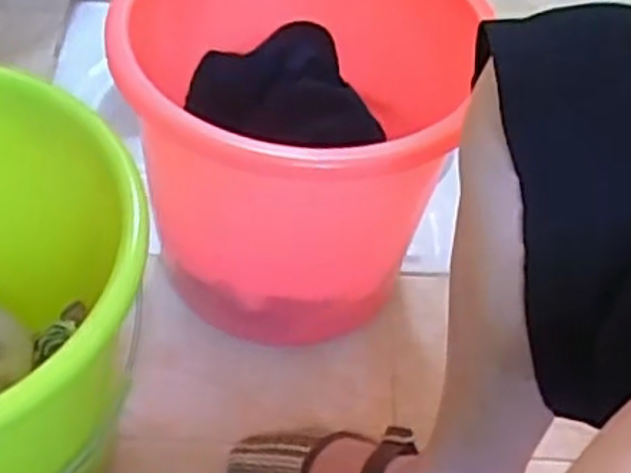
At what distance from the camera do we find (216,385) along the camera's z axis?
0.811 m

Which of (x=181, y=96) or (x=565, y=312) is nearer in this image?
(x=565, y=312)

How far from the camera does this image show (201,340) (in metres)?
0.835

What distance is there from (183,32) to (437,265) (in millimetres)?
360

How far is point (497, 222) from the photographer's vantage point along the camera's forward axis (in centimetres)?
48.7

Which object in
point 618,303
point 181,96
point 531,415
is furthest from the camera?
point 181,96

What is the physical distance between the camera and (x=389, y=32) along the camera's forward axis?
2.737 ft

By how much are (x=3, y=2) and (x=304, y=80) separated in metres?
0.533

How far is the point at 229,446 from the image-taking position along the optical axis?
0.785 m

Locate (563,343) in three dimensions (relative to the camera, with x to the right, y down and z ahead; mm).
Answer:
(137, 59, 495)

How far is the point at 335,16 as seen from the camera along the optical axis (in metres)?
0.829

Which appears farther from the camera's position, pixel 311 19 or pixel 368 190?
pixel 311 19

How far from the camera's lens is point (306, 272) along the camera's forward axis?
2.399 ft

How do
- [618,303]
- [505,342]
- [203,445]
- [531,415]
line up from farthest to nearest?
[203,445] > [531,415] > [505,342] > [618,303]

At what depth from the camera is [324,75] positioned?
83.1cm

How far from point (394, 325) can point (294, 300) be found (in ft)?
0.502

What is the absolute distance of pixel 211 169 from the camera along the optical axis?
0.628 metres

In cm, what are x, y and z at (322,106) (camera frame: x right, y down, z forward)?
(0.6, -12.2, 83.1)

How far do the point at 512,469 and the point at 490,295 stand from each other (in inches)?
6.96

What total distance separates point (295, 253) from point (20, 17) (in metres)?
0.641

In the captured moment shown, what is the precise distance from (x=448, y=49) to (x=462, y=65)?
20mm

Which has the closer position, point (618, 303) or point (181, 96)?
point (618, 303)

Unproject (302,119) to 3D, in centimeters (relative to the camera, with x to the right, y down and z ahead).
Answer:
(-1.2, -11.0, 82.6)
